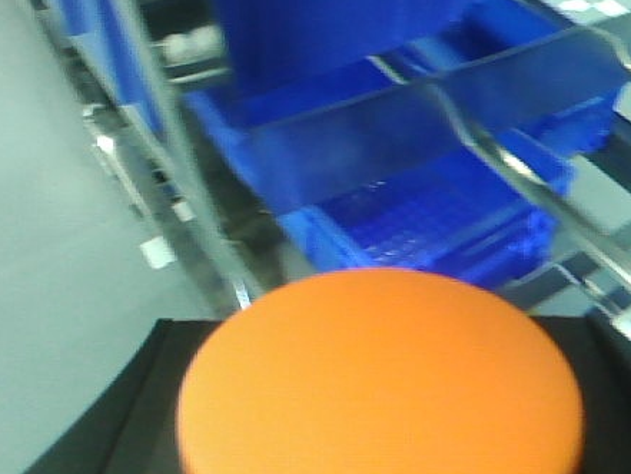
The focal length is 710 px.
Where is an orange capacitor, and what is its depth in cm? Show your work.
Location: (372, 407)
Endpoints: (179, 408), (581, 408)
Apparent size = 581 - 179 = 402 px
Actual size: about 4.6 cm
Depth = focal length * actual size / apparent size = 710 * 4.6 / 402 = 8.1 cm
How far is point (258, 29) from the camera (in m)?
0.510
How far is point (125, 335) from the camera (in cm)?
121.2
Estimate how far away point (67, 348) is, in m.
1.203
